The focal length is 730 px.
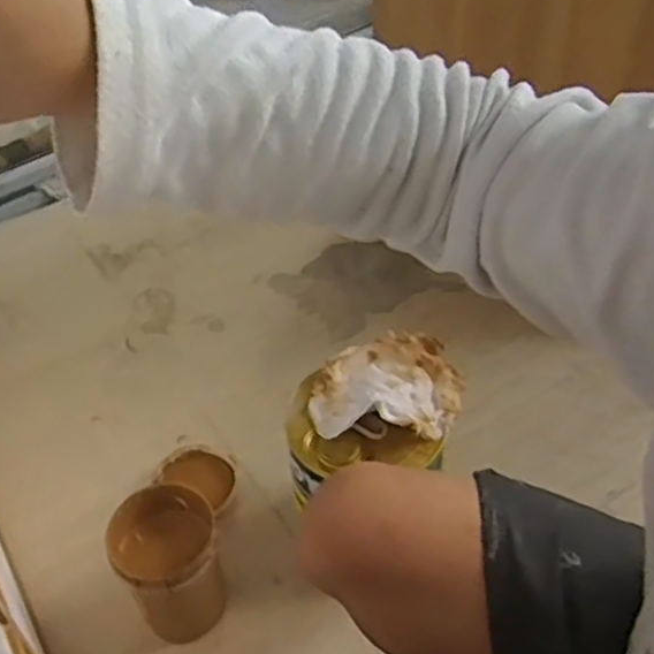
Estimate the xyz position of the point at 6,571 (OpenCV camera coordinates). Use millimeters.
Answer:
(-358, 273, 809)

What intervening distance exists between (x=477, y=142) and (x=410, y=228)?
2.17 inches

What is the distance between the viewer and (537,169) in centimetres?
31.5

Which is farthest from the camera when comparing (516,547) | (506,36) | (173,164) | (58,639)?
(506,36)

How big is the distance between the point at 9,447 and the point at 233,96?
2.738 feet

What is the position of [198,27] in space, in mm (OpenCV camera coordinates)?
(-51, -118, 286)

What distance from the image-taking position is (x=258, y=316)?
1.177 meters

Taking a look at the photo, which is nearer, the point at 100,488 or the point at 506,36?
the point at 100,488

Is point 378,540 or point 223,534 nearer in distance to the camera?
point 378,540

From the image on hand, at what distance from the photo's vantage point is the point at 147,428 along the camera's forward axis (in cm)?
101.4

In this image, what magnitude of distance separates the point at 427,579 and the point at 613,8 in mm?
1009

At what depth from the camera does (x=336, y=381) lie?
30.68 inches

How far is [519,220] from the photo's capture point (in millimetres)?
317

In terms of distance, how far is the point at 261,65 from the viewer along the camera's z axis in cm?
29.8

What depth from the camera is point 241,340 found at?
1.144 m

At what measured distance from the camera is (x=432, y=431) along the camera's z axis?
2.394 ft

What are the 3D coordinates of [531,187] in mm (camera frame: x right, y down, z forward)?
(86, -59, 314)

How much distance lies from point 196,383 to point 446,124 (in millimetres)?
797

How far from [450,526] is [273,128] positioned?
0.332m

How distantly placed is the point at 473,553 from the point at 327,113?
335 mm

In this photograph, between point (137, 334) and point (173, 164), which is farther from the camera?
point (137, 334)

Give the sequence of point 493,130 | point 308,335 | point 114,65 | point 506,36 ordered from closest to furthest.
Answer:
point 114,65
point 493,130
point 308,335
point 506,36

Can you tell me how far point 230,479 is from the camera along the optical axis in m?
0.955
